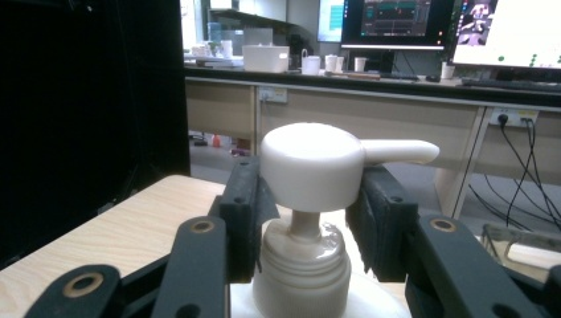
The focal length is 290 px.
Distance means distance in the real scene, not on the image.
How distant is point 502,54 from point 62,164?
2126mm

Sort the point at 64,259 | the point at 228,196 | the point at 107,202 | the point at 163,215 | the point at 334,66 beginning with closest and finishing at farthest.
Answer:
1. the point at 228,196
2. the point at 64,259
3. the point at 163,215
4. the point at 107,202
5. the point at 334,66

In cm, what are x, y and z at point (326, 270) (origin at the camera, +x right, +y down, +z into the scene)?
(1.3, 3.1, 8.0)

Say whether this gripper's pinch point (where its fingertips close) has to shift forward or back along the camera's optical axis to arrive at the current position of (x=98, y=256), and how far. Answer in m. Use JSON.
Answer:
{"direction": "forward", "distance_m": 0.293}

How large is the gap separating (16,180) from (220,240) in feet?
4.140

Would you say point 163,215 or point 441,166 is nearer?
point 163,215

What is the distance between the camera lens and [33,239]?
1065mm

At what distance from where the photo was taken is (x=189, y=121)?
1928 mm

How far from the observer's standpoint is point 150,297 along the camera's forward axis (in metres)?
0.063

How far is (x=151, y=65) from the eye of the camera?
4.152ft

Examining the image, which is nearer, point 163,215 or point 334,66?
point 163,215

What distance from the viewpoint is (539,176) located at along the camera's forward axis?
1347 millimetres

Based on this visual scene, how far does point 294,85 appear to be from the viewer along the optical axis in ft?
3.834

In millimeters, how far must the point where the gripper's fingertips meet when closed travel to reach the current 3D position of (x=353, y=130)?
1481

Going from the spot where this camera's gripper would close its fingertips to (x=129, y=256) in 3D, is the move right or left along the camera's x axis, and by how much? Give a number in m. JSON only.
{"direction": "left", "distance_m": 0.226}

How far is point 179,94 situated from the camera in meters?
1.288

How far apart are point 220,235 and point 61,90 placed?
4.309 feet

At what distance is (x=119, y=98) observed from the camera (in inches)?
50.27

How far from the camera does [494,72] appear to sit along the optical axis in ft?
5.094

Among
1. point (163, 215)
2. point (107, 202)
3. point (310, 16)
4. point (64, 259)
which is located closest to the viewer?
point (64, 259)

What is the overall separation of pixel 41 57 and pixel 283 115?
110.8 cm

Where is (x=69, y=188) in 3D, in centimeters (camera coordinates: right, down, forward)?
(-86.0, 11.8, 116.7)

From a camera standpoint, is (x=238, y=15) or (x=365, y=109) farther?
(x=238, y=15)

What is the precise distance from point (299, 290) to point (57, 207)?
138.5 cm

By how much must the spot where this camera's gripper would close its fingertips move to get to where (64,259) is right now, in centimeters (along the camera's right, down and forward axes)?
(-31.0, 13.0, 28.6)

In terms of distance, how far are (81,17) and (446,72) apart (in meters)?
1.825

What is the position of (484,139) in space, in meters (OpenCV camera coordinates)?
(0.997, -0.097, 1.381)
